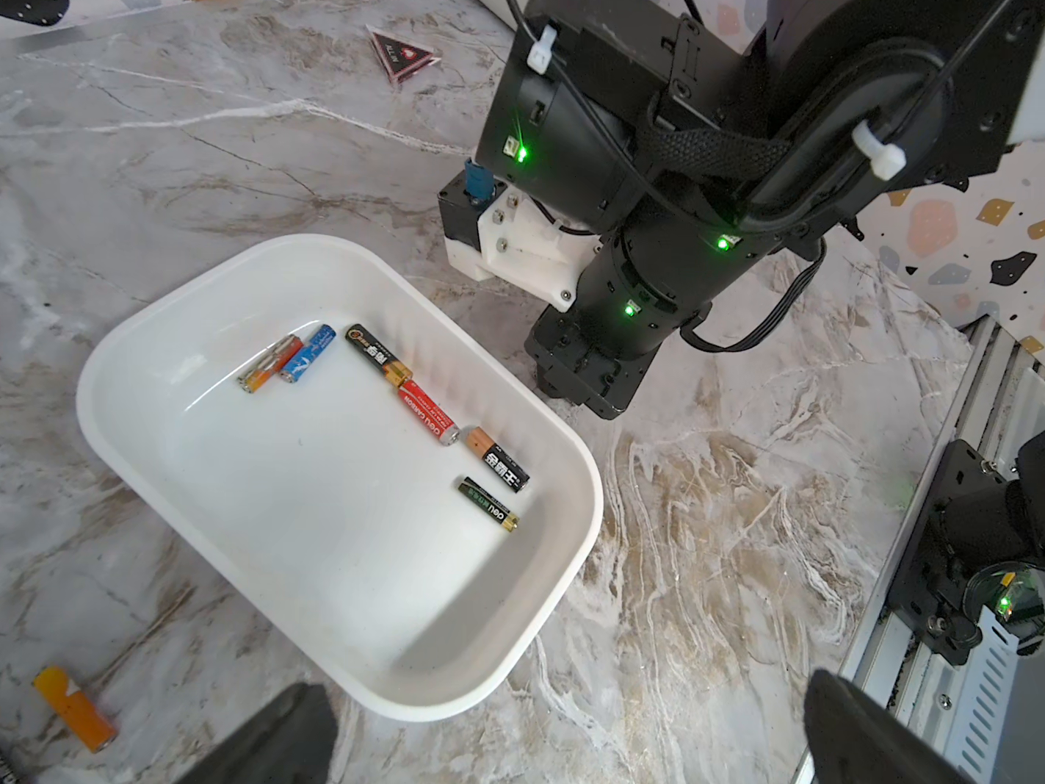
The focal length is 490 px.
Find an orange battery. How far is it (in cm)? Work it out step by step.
Pixel: (56, 686)
Edge pixels: (42, 670), (106, 744)
Size in the image = √((106 − 42)² + (744 − 670)²) = 98 px
Physical size ≈ 4.3 cm
Depth = focal length × physical size ÷ size in the image = 490 × 4.3 ÷ 98 = 21.5 cm
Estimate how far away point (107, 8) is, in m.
0.40
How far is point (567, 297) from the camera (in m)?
0.28
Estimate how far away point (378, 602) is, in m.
0.28
